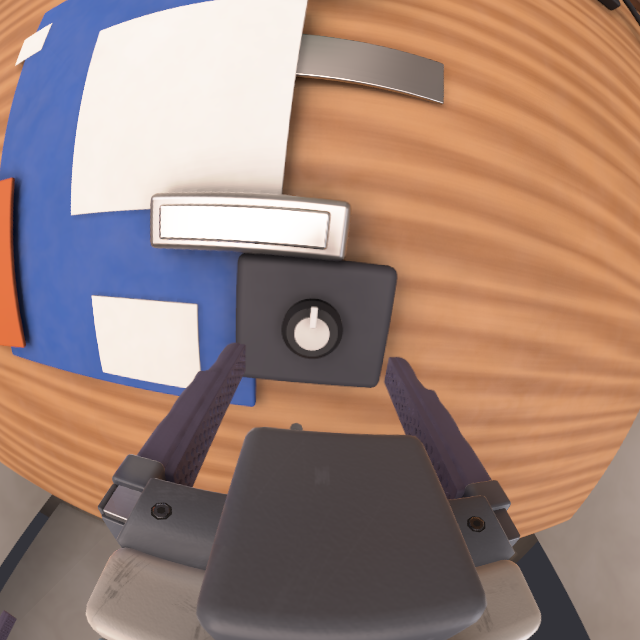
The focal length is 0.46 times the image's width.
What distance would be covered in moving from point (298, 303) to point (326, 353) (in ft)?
0.15

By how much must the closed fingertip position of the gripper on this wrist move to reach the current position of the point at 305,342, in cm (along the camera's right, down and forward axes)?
(-0.9, -0.8, 5.6)

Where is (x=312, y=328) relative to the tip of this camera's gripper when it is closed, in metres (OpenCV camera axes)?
(-0.004, -0.019, 0.052)

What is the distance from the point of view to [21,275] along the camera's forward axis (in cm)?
23.7

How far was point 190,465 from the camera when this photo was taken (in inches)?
3.12

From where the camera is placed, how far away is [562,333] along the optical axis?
0.915ft

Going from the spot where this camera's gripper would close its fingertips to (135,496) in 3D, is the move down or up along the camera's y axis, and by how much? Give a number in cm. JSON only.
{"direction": "down", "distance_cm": 1.9}

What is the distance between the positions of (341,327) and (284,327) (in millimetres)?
44

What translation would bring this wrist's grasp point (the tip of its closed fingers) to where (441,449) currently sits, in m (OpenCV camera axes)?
(0.044, 0.019, -0.077)

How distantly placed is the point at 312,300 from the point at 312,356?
44 mm

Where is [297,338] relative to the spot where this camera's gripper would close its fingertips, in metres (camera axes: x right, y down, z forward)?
(-0.015, -0.011, 0.056)

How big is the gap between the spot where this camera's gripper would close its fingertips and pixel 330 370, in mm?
85

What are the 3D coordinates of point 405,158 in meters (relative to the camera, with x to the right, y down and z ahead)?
(0.075, -0.142, 0.227)

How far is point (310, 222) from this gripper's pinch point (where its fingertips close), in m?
0.10

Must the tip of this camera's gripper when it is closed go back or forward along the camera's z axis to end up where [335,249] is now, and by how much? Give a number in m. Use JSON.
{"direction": "forward", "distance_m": 0.044}

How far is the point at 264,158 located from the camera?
0.21 m

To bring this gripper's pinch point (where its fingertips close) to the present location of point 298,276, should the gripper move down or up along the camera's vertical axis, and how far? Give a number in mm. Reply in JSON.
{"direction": "up", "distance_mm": 58}

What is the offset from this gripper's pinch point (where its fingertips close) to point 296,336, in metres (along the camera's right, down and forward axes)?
(-0.016, -0.013, 0.056)

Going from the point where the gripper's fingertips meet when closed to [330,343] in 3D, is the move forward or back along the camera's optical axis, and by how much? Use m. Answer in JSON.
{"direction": "forward", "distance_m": 0.061}

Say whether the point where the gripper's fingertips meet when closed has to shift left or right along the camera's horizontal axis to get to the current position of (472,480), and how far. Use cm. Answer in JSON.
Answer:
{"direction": "right", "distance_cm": 4.8}
